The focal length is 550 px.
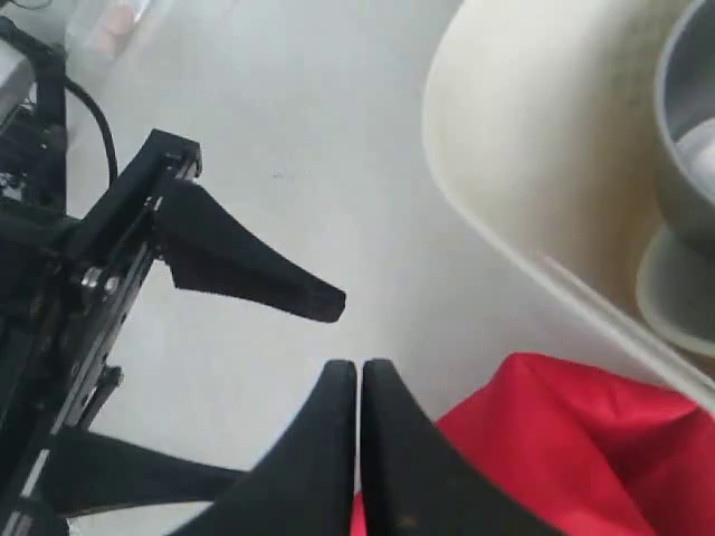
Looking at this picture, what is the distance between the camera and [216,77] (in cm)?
60.8

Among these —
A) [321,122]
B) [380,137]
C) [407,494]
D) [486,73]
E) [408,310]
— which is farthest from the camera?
[321,122]

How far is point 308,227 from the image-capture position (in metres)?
0.400

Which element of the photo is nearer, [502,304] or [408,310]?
[502,304]

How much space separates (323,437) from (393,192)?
0.924 feet

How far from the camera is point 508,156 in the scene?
6.79 inches

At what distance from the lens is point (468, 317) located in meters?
0.285

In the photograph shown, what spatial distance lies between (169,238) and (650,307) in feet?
0.587

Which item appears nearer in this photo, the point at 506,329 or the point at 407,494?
the point at 407,494

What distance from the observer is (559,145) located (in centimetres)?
19.2

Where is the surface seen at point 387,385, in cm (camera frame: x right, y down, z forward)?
(0.6, 2.6, 10.1)

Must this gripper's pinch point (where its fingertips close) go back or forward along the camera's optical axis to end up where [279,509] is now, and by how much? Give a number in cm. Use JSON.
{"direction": "back", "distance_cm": 5.5}

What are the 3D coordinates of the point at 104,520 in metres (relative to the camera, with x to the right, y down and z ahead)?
(-0.195, 0.214, 0.432)

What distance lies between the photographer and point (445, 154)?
0.150 meters

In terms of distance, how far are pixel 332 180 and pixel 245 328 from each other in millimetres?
126

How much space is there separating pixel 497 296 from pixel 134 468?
0.595ft

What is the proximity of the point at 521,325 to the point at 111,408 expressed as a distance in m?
0.378

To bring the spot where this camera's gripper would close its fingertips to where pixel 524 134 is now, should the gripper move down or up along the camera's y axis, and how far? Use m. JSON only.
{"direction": "up", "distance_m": 0.070}

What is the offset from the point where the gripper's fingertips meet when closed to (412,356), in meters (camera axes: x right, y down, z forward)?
(0.030, 0.026, 0.178)

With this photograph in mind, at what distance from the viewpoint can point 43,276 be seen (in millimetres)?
160

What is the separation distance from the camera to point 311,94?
466mm

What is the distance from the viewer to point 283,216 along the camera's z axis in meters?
0.425

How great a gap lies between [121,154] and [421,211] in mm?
514

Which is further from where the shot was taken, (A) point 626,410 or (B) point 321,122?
(B) point 321,122

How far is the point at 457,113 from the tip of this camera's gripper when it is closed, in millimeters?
85

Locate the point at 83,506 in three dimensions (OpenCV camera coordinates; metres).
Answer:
(-0.082, 0.078, 0.167)

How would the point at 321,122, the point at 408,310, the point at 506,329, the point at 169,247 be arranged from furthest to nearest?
1. the point at 321,122
2. the point at 408,310
3. the point at 506,329
4. the point at 169,247
